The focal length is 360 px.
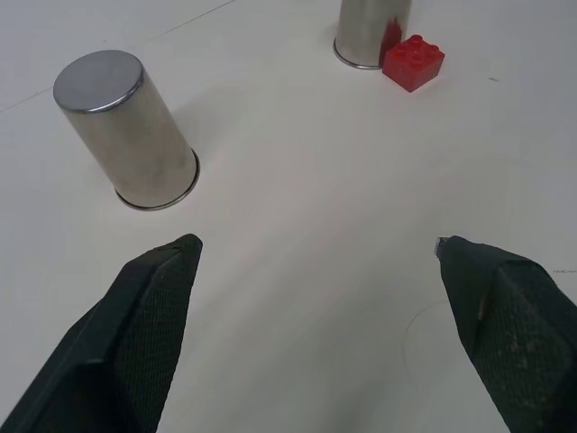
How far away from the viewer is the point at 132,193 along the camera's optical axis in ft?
0.719

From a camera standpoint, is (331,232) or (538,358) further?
(331,232)

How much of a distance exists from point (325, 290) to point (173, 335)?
126mm

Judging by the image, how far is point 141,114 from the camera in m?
0.185

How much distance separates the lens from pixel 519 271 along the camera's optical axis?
2.81 inches

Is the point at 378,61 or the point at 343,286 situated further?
the point at 378,61

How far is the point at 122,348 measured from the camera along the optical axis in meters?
0.058

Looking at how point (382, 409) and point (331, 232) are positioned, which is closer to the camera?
point (382, 409)

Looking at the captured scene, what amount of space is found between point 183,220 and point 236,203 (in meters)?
0.035

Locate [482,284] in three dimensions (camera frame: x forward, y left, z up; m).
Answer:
(0.076, -0.042, -0.014)

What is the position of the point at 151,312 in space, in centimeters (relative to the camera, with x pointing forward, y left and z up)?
(6.8, 2.6, -1.8)

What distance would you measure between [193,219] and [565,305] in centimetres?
19.7

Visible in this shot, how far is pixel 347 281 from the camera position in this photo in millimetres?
196

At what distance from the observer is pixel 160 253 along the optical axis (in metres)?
0.085

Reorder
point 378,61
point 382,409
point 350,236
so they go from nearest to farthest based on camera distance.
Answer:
point 382,409 → point 350,236 → point 378,61

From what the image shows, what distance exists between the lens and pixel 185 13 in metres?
0.330

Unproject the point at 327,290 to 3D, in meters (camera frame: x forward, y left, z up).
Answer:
(0.195, -0.021, -0.040)

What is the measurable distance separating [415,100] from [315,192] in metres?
0.107

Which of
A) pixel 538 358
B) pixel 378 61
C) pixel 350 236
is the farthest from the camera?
pixel 378 61

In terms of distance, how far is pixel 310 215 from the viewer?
21.9 centimetres

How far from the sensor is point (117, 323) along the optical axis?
60mm

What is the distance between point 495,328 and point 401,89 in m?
0.230

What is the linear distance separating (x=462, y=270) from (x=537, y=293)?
0.060 feet
